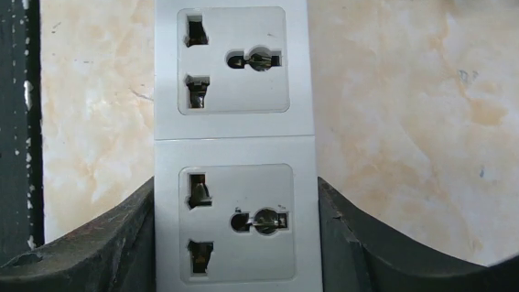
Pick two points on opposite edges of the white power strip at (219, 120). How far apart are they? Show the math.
Actual size ≈ 4.7 cm
Endpoints: (154, 122), (312, 118)
Apparent size = sqrt((312 - 154)^2 + (122 - 118)^2) = 158 px
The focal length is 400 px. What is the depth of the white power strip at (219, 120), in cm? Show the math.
Distance = focal length * actual size / apparent size = 400 * 4.7 / 158 = 11.9 cm
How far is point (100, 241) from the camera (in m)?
0.085
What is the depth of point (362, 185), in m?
0.238
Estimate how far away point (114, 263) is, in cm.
8.4
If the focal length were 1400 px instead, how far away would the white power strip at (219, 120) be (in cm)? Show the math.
Distance = focal length * actual size / apparent size = 1400 * 4.7 / 158 = 41.6 cm
